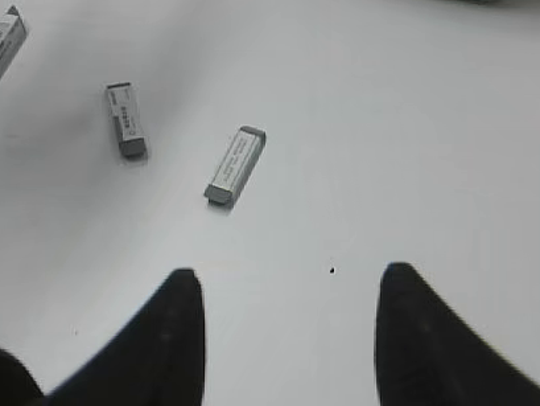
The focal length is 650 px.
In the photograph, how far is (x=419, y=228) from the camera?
37.3cm

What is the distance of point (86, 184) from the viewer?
382mm

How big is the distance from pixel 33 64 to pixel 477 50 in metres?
0.30

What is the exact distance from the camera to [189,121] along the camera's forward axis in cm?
40.9

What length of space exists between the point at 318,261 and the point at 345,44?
17.2 cm

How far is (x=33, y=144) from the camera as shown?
396mm

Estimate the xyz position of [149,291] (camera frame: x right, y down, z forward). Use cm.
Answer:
(-6.3, 4.7, 34.8)

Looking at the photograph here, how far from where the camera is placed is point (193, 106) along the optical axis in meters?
0.42

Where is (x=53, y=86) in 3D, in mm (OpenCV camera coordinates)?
(-138, -74, 420)

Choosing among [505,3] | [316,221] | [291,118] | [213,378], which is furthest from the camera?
[505,3]

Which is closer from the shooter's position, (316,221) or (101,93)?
(316,221)

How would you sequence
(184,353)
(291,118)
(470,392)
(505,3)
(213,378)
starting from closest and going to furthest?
(470,392) → (184,353) → (213,378) → (291,118) → (505,3)

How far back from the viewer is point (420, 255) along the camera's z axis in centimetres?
36.3

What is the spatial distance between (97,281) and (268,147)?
12.8 centimetres

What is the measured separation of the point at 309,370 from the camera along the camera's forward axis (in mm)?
327

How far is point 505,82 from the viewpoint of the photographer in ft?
1.43

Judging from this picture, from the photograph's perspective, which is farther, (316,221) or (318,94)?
(318,94)

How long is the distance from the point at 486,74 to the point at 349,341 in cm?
21.9

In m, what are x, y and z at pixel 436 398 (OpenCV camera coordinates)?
(0.021, 0.025, 0.084)

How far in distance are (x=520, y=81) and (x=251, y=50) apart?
0.611ft

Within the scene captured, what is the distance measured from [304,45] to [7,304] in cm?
24.9

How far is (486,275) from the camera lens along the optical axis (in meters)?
0.36

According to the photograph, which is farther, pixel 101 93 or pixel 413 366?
pixel 101 93
